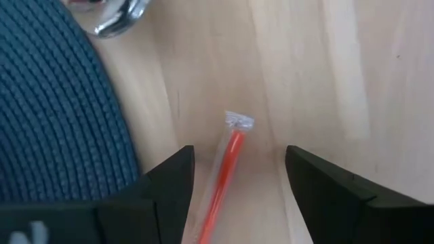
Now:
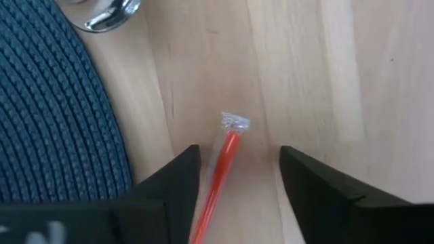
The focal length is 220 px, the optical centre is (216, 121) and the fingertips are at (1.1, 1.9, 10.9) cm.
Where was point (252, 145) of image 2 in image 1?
[258, 144]
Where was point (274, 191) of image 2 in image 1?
[280, 190]
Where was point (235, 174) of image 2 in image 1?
[240, 173]
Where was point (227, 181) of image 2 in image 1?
[232, 180]
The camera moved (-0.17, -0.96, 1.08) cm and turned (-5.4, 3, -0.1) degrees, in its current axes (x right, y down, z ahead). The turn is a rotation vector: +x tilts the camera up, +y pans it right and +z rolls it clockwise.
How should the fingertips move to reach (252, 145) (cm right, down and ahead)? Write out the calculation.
Match in image 1: (258, 144)
Lens distortion: small
Corrected for the turn = (258, 144) rotated by (5.4, -3, 0.1) degrees = (246, 123)
Shift in y = 123 - 145 = -22 px
Pixels from centre = 123 - 121 = 2 px
Depth = (focal length * move down - pixels from centre * move ahead) / shift = (220 * (-0.96) - 2 * 1.08) / (-22) = (-211.2 - 2.16) / (-22) = -213.36 / (-22) = 9.7 cm
Right of the camera = (x - centre x) * depth / focal length = (252 - 216) * 9.7 / 220 = 1.6 cm
Down from the camera = (y - centre y) * depth / focal length = (145 - 121) * 9.7 / 220 = 1.1 cm
From the fingertips = (right, down, depth) - fingertips = (1.6, 1.1, 9.7) - (1.1, 1.9, 10.9) = (0.5, -0.8, -1.2) cm
Between the fingers? maybe
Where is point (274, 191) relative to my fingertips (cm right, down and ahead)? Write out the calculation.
Match in image 1: (280, 190)
Lens distortion: small
Corrected for the turn = (280, 190) rotated by (5.4, -3, 0.1) degrees = (266, 167)
Shift in y = 167 - 191 = -24 px
Pixels from centre = 167 - 121 = 46 px
Depth = (focal length * move down - pixels from centre * move ahead) / shift = (220 * (-0.96) - 46 * 1.08) / (-24) = (-211.2 - 49.68) / (-24) = -260.88 / (-24) = 10.9 cm
Right of the camera = (x - centre x) * depth / focal length = (274 - 216) * 10.9 / 220 = 2.9 cm
Down from the camera = (y - centre y) * depth / focal length = (191 - 121) * 10.9 / 220 = 3.5 cm
From the fingertips = (right, down, depth) - fingertips = (2.9, 3.5, 10.9) - (1.1, 1.9, 10.9) = (1.8, 1.6, 0.0) cm
Between the fingers? maybe
